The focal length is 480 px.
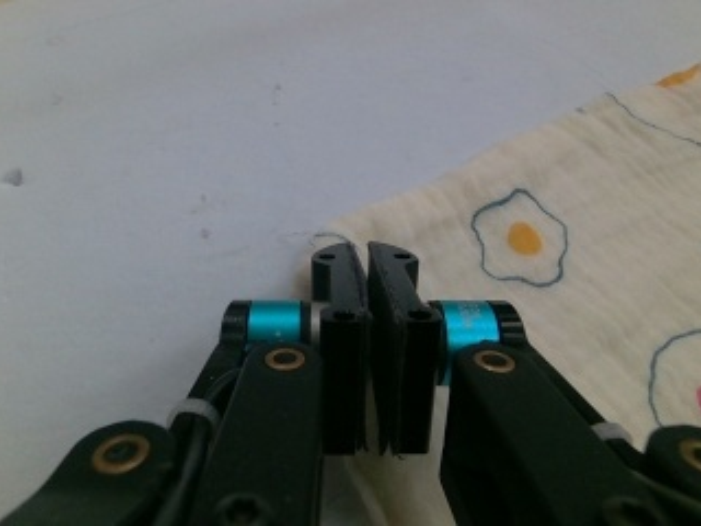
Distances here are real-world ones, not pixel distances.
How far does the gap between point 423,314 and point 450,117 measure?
0.100 metres

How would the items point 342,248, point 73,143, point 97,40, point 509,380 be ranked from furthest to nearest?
point 97,40 → point 73,143 → point 342,248 → point 509,380

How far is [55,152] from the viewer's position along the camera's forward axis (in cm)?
13.4

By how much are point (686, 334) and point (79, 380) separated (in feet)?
0.479

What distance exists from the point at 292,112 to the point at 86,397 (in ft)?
0.337

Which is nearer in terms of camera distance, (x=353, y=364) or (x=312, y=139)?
(x=353, y=364)

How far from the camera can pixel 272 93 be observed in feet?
0.517

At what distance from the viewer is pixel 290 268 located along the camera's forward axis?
12.2 cm

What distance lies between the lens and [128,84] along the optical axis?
0.153 meters

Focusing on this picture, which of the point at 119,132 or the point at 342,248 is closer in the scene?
the point at 342,248

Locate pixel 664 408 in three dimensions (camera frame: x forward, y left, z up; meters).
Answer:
(0.113, -0.071, -0.033)

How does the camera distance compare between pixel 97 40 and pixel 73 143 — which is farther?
pixel 97 40

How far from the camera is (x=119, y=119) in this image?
0.144m

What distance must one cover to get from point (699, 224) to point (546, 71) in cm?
7.4

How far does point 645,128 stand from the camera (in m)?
0.166

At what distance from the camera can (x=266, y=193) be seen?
13.4cm

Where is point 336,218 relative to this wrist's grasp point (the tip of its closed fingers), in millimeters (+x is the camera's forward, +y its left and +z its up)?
(18, 5, 20)

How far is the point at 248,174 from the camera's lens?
13.7 centimetres

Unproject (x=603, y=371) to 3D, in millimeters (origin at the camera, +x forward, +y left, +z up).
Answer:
(117, -59, -26)

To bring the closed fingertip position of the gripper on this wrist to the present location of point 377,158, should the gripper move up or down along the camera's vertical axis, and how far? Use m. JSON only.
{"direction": "up", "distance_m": 0.039}

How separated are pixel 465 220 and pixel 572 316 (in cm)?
3.7

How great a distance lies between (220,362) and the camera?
0.247 ft

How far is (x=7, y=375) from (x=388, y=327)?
0.085 metres

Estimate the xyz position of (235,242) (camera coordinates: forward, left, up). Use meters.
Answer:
(0.124, 0.031, 0.006)

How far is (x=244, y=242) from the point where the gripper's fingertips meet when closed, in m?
0.034

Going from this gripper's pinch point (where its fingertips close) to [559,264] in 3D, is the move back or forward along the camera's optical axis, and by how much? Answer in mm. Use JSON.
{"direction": "forward", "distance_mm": 18}

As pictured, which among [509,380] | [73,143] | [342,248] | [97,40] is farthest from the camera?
[97,40]
